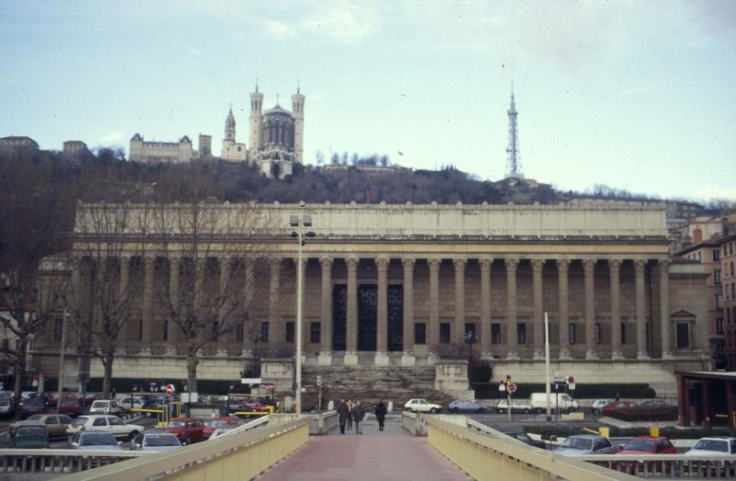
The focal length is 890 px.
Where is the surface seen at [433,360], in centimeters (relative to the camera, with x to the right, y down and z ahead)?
(588, 1069, 7988)

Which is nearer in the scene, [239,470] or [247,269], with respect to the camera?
[239,470]

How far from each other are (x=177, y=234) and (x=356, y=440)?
4046 cm

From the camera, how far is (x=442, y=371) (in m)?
74.9

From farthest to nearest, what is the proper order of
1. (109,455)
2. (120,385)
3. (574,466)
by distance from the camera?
(120,385) > (109,455) > (574,466)

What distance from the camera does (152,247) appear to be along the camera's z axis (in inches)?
3100

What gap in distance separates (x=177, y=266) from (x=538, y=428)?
42.9 metres

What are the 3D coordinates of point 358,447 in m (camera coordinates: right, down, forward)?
(-0.33, 7.05, 30.45)

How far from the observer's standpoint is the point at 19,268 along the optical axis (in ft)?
184

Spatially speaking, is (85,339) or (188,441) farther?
(85,339)

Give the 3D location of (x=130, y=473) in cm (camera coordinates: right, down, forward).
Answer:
(-290, 284, 1089)

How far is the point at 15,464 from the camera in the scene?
2520 centimetres

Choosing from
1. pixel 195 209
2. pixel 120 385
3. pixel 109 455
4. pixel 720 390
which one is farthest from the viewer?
pixel 120 385

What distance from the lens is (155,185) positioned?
6606 cm

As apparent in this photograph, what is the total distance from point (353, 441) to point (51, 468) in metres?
12.6

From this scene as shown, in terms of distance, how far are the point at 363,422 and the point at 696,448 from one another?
97.4ft

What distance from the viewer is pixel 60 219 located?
195 ft

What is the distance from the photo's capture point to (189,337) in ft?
192

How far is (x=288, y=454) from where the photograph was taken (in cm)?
2798

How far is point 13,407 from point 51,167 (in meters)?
27.1

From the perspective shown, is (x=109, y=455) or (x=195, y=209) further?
(x=195, y=209)

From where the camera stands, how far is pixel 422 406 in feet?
224

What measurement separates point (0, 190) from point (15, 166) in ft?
10.1
